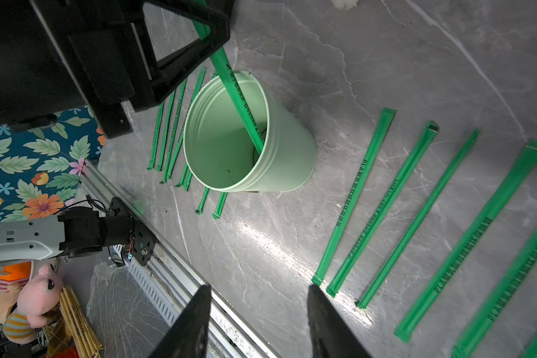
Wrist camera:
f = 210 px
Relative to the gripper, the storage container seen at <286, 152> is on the right.
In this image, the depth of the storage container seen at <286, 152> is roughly 8.1 in.
